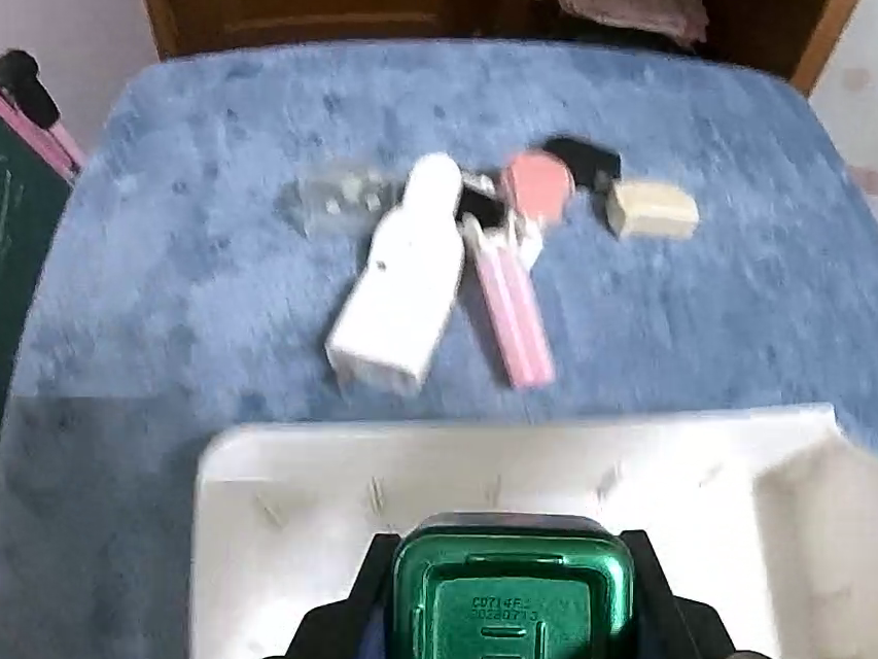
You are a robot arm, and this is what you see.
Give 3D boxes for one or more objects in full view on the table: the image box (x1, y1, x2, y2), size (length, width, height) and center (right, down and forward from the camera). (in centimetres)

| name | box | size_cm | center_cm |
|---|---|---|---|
| white bottle | [325, 153, 464, 395] | [13.5, 5.7, 4.8] | [-1.7, -3.1, 36.1] |
| pink tube | [469, 231, 555, 389] | [8.9, 2.6, 3.6] | [4.1, -0.9, 35.5] |
| beige block | [606, 179, 699, 239] | [6.0, 3.3, 2.3] | [14.1, -8.1, 41.0] |

